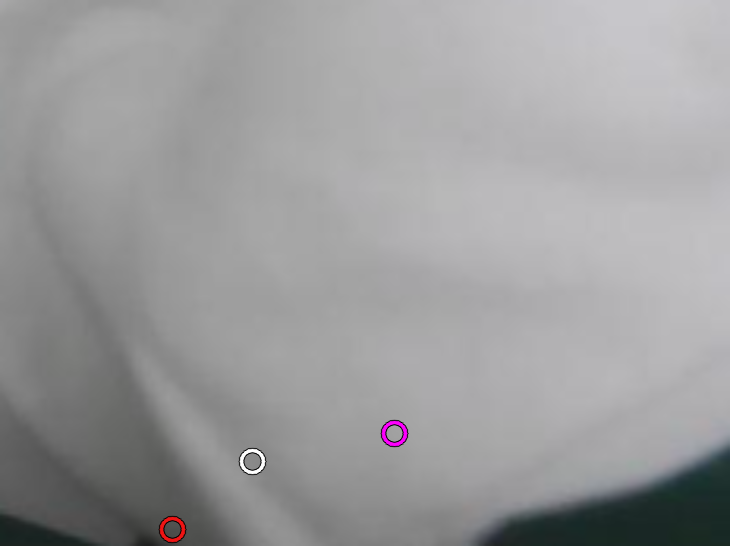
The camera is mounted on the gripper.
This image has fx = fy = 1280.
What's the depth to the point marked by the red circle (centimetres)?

9.9

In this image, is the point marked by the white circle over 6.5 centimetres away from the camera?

Yes.

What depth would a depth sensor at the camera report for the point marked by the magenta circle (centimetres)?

11.8

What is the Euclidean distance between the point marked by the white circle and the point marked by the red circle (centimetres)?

1.7

